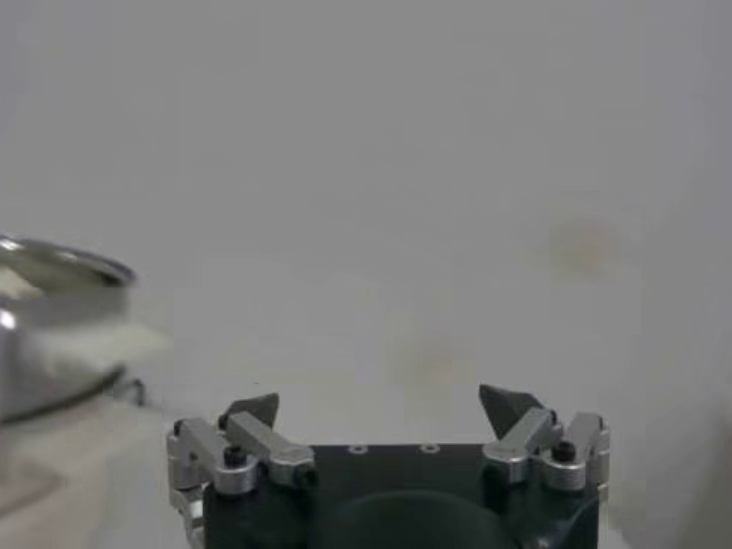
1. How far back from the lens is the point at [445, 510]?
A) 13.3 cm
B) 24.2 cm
A
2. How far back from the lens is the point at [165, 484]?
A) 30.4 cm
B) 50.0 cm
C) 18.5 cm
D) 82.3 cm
B
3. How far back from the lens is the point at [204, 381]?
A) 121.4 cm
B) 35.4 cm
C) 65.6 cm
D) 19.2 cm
C
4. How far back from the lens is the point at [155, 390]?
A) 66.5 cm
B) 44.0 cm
A
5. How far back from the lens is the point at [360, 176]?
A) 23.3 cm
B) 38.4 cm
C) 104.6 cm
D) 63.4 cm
D
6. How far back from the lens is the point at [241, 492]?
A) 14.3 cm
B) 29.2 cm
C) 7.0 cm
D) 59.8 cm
A
